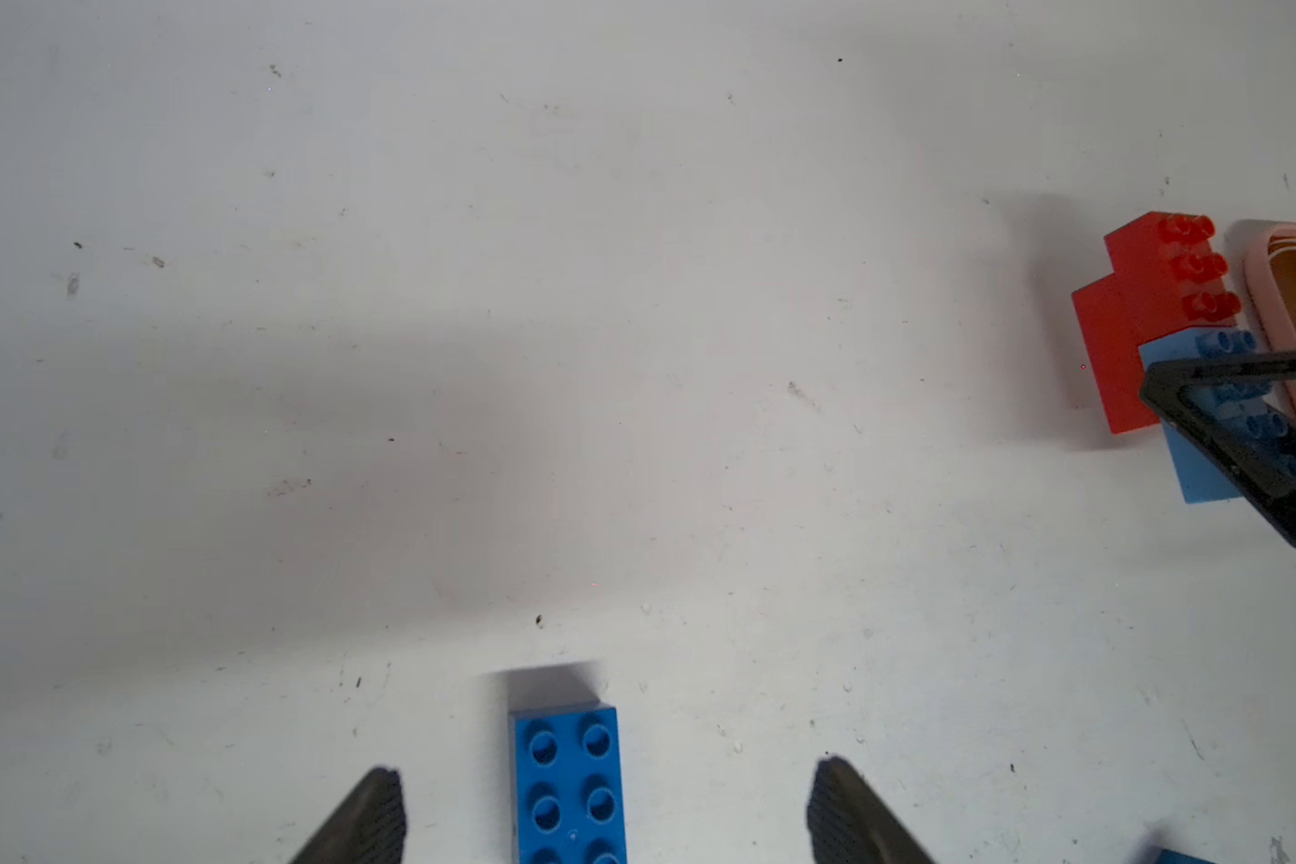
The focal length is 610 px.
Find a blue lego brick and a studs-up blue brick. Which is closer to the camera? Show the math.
Blue lego brick: pixel (570, 838), depth ≈ 17.7 cm
Studs-up blue brick: pixel (1233, 405), depth ≈ 23.3 cm
Comparison: 17.7 < 23.3
Closer: blue lego brick
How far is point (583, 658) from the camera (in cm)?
21.1
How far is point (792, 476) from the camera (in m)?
0.25
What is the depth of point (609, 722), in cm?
18.9
